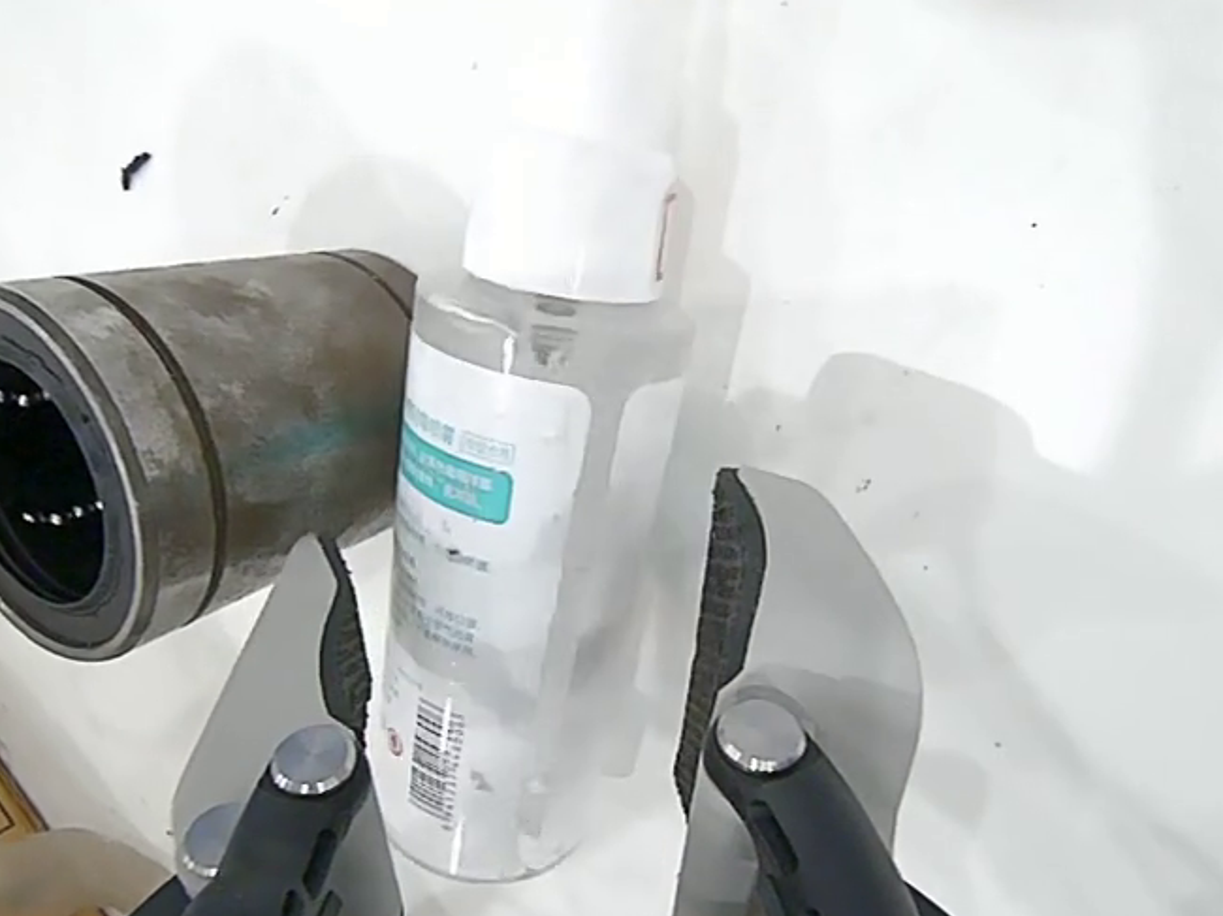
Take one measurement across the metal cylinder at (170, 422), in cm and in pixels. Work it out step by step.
Actual size ~ 4.8 cm
Endpoints: (156, 269), (189, 619)
Size in the image = sqrt((189 - 156)**2 + (619 - 269)**2) = 352 px
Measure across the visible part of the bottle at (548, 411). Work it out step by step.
Actual size ~ 3.6 cm
Endpoints: (404, 391), (673, 429)
Size in the image = sqrt((673 - 404)**2 + (429 - 391)**2) = 272 px
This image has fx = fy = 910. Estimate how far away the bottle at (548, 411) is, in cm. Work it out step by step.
Depth = focal length * actual size / size in the image = 910 * 3.6 / 272 = 12.0 cm
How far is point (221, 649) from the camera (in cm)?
22.6
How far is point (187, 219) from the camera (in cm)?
18.3
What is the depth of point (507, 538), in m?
0.120
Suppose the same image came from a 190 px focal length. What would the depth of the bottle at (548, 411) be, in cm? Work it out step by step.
Depth = focal length * actual size / size in the image = 190 * 3.6 / 272 = 2.5 cm
